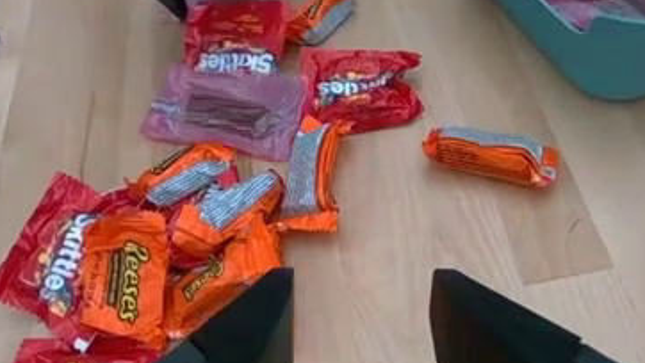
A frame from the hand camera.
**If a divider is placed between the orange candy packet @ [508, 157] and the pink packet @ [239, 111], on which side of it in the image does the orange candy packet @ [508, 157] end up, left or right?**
right

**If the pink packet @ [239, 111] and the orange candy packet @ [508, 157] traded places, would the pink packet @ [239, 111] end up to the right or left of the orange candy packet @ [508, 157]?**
right

